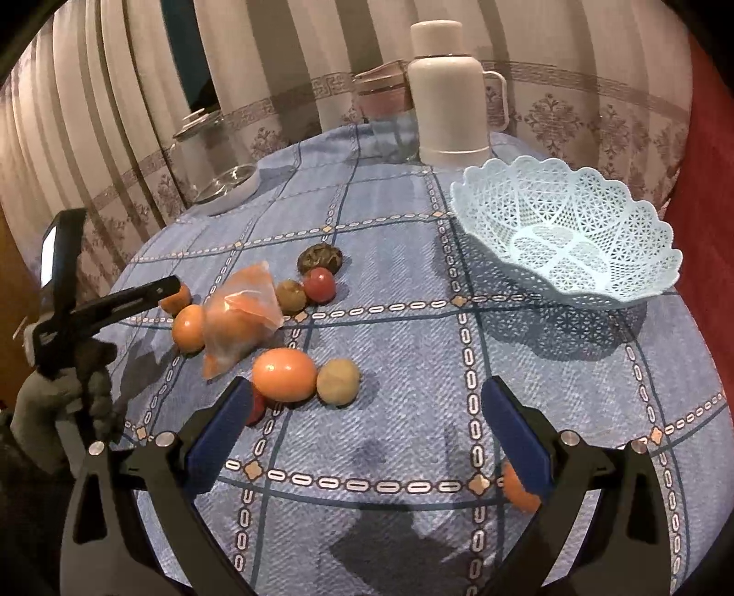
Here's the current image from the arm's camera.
For this image, determine the depth of pixel <320, 356>. Roughly is fine. Answer: 20 cm
Does pixel <244, 393> lie farther from the camera than pixel <476, 268>? Answer: no
does the camera sit more than 3 cm from pixel <526, 499> Answer: yes
From where this photo was taken, how far away is pixel <417, 217>? Roughly is fine. Answer: 29 cm
From this vantage point, how far off is pixel <600, 367>? Roughly is fine. Answer: 13 cm
